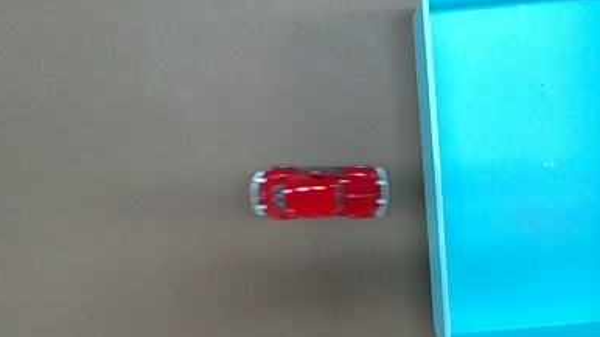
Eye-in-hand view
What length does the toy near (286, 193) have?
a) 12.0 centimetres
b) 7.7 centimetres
a)
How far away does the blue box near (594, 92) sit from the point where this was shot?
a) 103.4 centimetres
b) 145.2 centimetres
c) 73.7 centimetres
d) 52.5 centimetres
d)
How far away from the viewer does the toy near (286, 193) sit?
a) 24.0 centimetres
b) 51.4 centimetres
b)
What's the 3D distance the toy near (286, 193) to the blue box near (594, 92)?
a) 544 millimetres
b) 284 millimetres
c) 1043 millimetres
b)
